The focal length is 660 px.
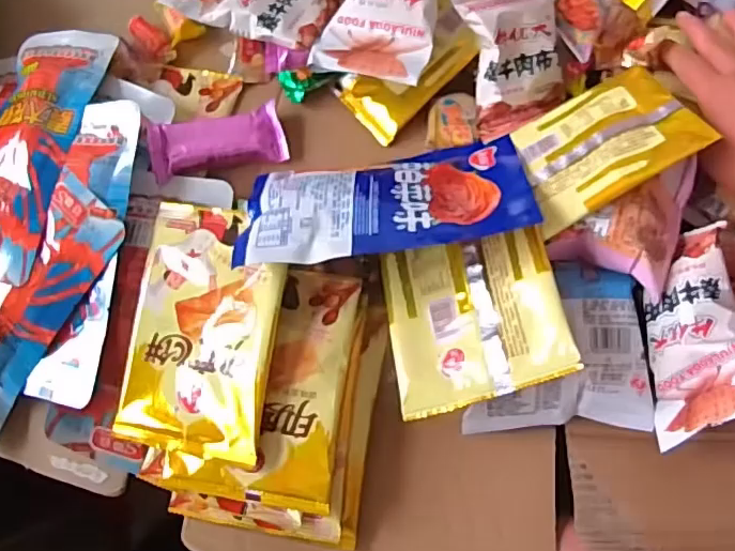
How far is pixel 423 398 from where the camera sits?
1.205ft

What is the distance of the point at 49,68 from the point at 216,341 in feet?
0.815

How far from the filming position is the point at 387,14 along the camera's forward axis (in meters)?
0.424

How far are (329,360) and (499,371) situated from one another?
9.8cm

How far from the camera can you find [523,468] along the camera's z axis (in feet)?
1.268

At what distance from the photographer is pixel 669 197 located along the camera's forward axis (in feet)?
1.269

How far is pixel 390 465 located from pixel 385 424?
0.084ft

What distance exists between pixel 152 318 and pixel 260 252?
0.301ft

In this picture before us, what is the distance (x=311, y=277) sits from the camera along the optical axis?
0.412 m

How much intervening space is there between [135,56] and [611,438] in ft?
1.436

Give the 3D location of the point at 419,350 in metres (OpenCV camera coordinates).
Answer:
(0.029, 0.043, 0.379)

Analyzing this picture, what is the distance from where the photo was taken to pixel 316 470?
0.359 metres

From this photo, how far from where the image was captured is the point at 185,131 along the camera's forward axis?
1.444 ft

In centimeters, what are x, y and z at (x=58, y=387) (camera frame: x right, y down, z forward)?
(-20.2, 7.7, 39.1)

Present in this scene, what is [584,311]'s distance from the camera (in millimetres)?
382

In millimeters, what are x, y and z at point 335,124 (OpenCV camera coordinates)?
(-25, -109, 473)

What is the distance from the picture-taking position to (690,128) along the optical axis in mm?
355
